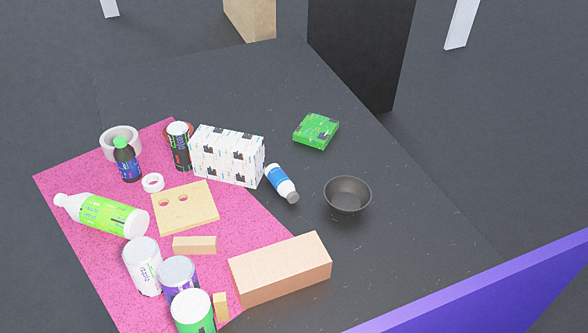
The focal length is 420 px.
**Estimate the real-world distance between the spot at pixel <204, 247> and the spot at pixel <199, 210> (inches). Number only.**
4.7

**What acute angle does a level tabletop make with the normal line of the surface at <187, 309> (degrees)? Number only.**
90

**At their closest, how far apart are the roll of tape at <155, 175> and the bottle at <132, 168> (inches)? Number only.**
0.8

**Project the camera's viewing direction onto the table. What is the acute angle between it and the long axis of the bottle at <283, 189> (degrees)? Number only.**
31

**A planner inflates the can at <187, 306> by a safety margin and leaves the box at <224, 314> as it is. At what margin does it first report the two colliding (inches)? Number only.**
0.3

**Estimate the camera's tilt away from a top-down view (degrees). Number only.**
46

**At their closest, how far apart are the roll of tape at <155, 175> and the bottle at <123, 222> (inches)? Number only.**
3.2

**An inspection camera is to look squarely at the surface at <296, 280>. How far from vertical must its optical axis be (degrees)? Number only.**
90

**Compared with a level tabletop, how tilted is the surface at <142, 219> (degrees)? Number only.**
90

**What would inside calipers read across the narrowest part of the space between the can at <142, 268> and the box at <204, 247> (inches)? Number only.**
1.7

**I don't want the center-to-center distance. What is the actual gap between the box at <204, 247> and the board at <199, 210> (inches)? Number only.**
1.5

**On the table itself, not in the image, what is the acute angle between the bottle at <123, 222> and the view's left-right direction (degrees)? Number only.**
20

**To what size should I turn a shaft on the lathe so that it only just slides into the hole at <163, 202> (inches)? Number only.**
1.0

